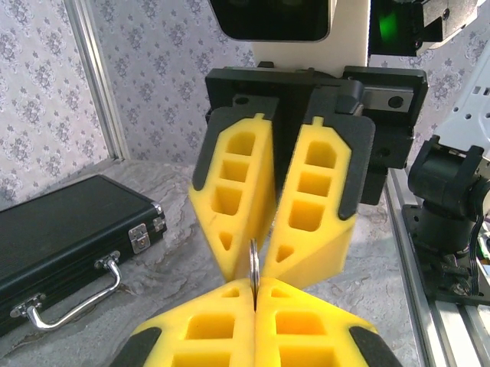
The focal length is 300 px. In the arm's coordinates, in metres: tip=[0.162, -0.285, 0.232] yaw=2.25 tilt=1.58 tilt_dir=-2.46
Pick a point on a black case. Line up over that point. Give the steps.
Black case: pixel (55, 235)
Spot straight below the gripper: below the picture
Error right in the picture ≈ -0.273 m
Error up in the picture ≈ 0.257 m
Picture right, in the arm's axes = (cos(yaw), sin(yaw)) = (cos(2.25), sin(2.25)) = (-0.628, 0.778)
Picture up, in the arm's axes = (-sin(yaw), cos(yaw)) = (-0.778, -0.628)
Move = error right · picture right + error up · picture up = -0.273 · (-0.628, 0.778) + 0.257 · (-0.778, -0.628) = (-0.029, -0.374) m
New position = tip + move = (0.162, -0.285) + (-0.029, -0.374) = (0.133, -0.659) m
Length of the move = √((-0.029)² + (-0.374)²) = 0.375 m
Lined up before the move (within 0.02 m)? 0.375 ≥ 0.02, so no
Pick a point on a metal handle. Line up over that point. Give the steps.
Metal handle: pixel (27, 309)
Spot straight below the gripper: below the picture
Error right in the picture ≈ -0.264 m
Error up in the picture ≈ 0.168 m
Picture right, in the arm's axes = (cos(yaw), sin(yaw)) = (cos(2.25), sin(2.25)) = (-0.628, 0.778)
Picture up, in the arm's axes = (-sin(yaw), cos(yaw)) = (-0.778, -0.628)
Move = error right · picture right + error up · picture up = -0.264 · (-0.628, 0.778) + 0.168 · (-0.778, -0.628) = (0.035, -0.311) m
New position = tip + move = (0.162, -0.285) + (0.035, -0.311) = (0.197, -0.596) m
Length of the move = √(0.035² + (-0.311)²) = 0.313 m
Lined up before the move (within 0.02 m)? 0.313 ≥ 0.02, so no
